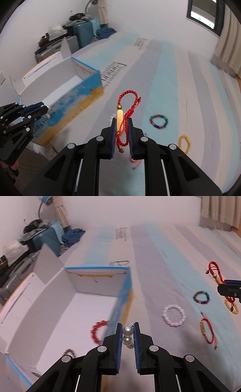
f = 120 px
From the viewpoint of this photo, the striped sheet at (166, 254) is 59 cm away.
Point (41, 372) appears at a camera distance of 22 cm.
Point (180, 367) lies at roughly 6 cm from the camera.
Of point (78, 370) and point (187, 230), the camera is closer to point (78, 370).
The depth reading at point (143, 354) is 7 cm.
